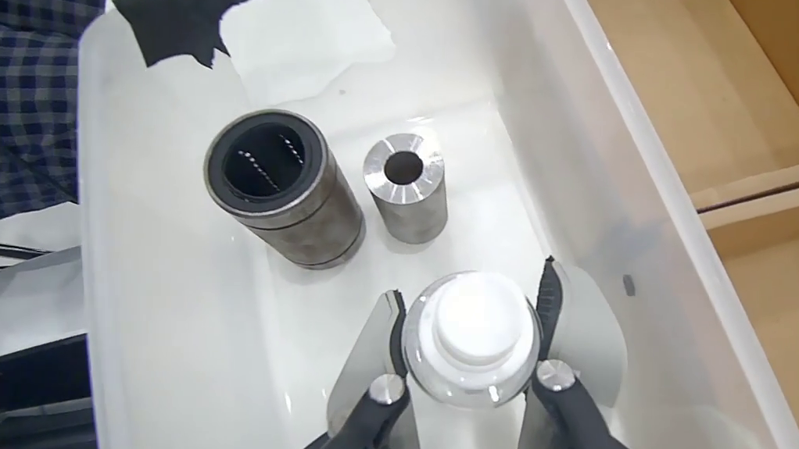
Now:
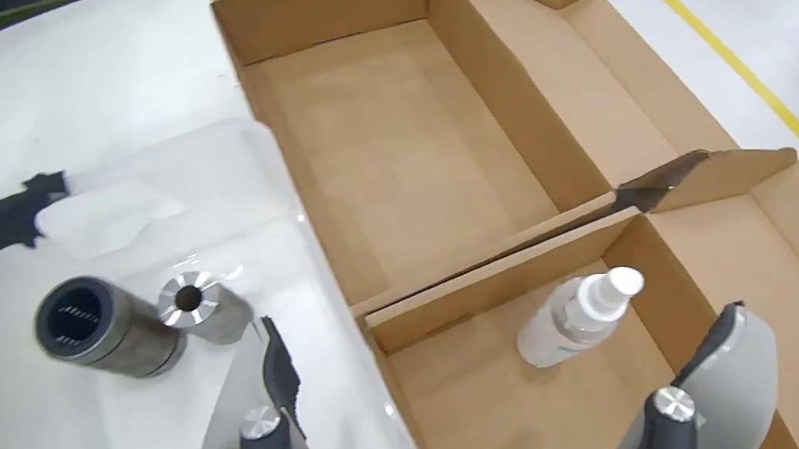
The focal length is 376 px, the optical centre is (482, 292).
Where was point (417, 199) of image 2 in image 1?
[650, 102]
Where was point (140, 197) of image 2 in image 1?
[354, 20]
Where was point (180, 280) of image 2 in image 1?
[390, 144]
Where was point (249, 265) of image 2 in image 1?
[444, 153]
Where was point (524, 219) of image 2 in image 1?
[782, 150]
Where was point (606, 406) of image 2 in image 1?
out of view
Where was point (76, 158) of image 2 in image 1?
out of view
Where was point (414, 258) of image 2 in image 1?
hidden
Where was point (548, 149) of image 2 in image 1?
out of view
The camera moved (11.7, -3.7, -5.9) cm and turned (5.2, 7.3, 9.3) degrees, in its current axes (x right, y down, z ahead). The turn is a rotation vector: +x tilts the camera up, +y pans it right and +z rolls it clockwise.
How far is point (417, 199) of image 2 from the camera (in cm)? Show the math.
In image 1: (650, 102)
Lens distortion: small
Corrected for the turn = (650, 102) rotated by (-5.2, -7.3, -9.3) degrees = (563, 131)
Shift in x = 563 - 417 = 146 px
Pixels from centre = 563 - 482 = 81 px
Depth = (focal length * move right - pixels from centre * move ahead) / shift = (376 * 11.7 - 81 * (-5.9)) / 146 = (4399.2 - (-477.9)) / 146 = 4877.1 / 146 = 33.4 cm
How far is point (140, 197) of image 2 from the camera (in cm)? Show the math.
In image 1: (354, 20)
Lens distortion: too large to triangulate
Depth by eye ≈ 22.8 cm
